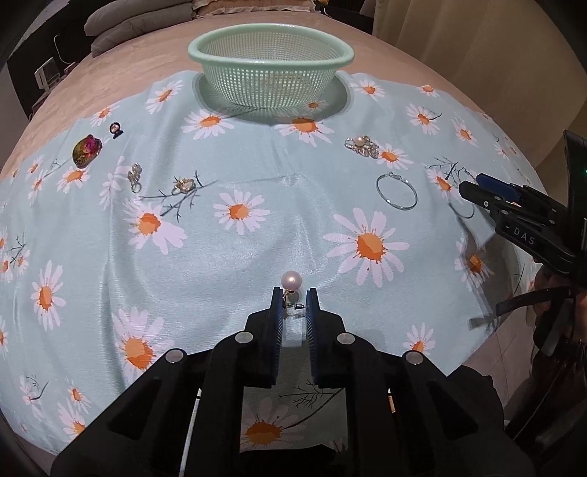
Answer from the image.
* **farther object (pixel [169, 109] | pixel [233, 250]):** Pixel [169, 109]
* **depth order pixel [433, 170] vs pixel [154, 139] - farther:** Pixel [433, 170]
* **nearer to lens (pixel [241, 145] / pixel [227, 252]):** Pixel [227, 252]
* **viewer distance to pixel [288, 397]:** 12cm
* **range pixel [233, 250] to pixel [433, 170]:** 24cm
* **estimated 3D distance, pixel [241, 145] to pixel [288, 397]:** 21cm
